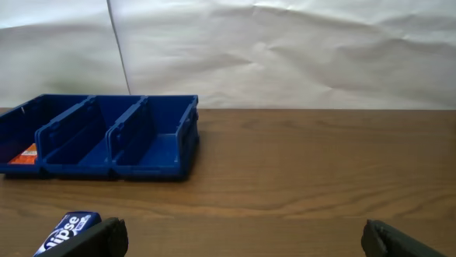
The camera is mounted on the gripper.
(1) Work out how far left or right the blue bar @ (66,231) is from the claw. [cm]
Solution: Left: 19.1 cm.
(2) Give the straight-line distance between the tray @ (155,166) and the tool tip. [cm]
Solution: 30.7 cm.
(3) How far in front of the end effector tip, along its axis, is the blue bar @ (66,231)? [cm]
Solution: 8.3 cm.
